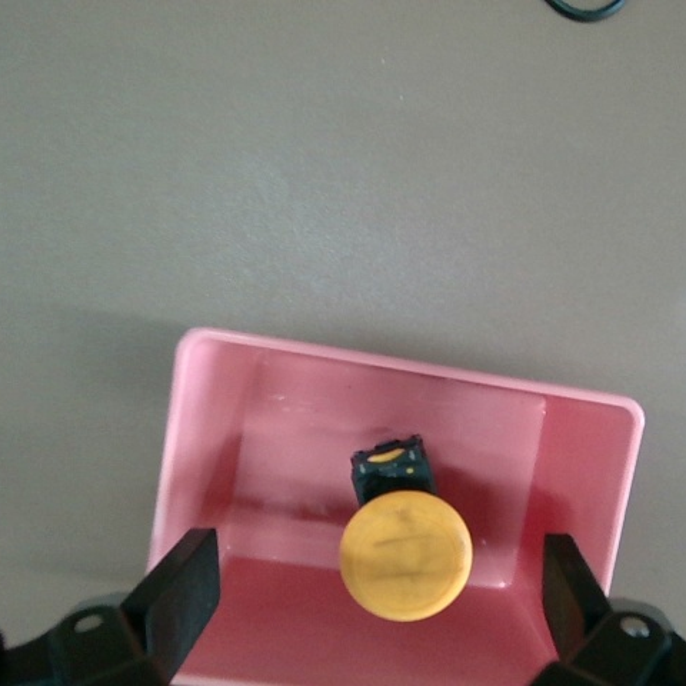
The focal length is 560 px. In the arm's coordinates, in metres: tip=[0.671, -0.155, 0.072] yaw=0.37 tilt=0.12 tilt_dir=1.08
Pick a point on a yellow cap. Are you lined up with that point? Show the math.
Yellow cap: pixel (408, 543)
Spot straight below the gripper: (385, 546)
Offset right in the image ≈ 0.006 m
Offset up in the image ≈ 0.003 m
Image right, in the arm's axes = (cos(yaw), sin(yaw)) = (cos(0.37), sin(0.37)) = (0.932, 0.362)
Image up, in the arm's axes = (-sin(yaw), cos(yaw)) = (-0.362, 0.932)
Move = offset right × image right + offset up × image up = 0.006 × (0.932, 0.362) + 0.003 × (-0.362, 0.932) = (0.005, 0.005) m
Target = tip + move = (0.671, -0.155) + (0.005, 0.005) = (0.676, -0.150) m
Length of the move = √(0.005² + 0.005²) = 0.007 m
Lined up (within 0.02 m)? 0.007 < 0.02, so yes
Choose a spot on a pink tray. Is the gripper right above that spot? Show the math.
Pink tray: pixel (530, 458)
Spot straight below the gripper: (385, 546)
Offset right in the image ≈ 0.067 m
Offset up in the image ≈ 0.006 m
Image right, in the arm's axes = (cos(yaw), sin(yaw)) = (cos(0.37), sin(0.37)) = (0.932, 0.362)
Image up, in the arm's axes = (-sin(yaw), cos(yaw)) = (-0.362, 0.932)
Move = offset right × image right + offset up × image up = 0.067 × (0.932, 0.362) + 0.006 × (-0.362, 0.932) = (0.060, 0.030) m
Target = tip + move = (0.671, -0.155) + (0.060, 0.030) = (0.731, -0.125) m
Length of the move = √(0.060² + 0.030²) = 0.067 m
Lined up (within 0.02 m)? 0.067 ≥ 0.02, so no
